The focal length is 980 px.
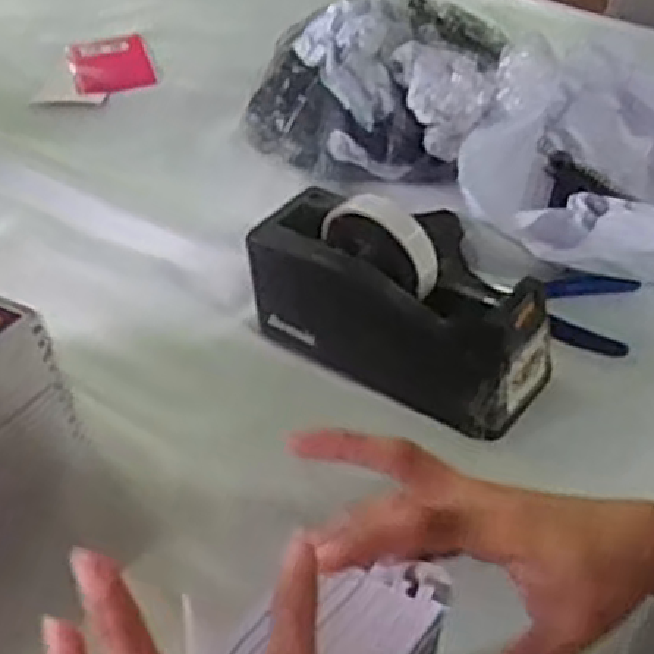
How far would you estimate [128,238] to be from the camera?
80.5 cm

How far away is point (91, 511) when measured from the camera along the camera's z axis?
60.4 centimetres

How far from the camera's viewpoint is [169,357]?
70.5 cm

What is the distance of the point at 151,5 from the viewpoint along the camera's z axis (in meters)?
1.123

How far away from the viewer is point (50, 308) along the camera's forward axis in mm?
759

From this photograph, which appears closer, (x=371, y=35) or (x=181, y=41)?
(x=371, y=35)

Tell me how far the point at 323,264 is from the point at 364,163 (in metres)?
0.213

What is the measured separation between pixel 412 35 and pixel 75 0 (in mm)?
527

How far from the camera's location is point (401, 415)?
0.645 metres

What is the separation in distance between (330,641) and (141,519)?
253 mm

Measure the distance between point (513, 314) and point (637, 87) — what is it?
328 millimetres

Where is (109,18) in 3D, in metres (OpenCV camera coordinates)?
(-0.236, -0.336, 1.101)

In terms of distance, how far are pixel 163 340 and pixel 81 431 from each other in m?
0.101

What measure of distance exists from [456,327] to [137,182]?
0.344 m

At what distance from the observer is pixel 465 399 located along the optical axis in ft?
1.999

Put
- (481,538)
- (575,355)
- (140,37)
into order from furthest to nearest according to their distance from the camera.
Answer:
1. (140,37)
2. (575,355)
3. (481,538)

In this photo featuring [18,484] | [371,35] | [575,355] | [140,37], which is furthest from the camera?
[140,37]

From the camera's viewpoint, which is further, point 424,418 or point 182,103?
point 182,103

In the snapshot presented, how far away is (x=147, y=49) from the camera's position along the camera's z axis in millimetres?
1061

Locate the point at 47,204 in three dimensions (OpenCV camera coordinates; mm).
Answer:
(-230, -101, 834)

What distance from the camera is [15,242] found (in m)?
0.800

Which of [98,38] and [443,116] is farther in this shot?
[98,38]

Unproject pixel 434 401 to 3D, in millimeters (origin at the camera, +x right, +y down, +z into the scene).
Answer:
(70, 48, 627)
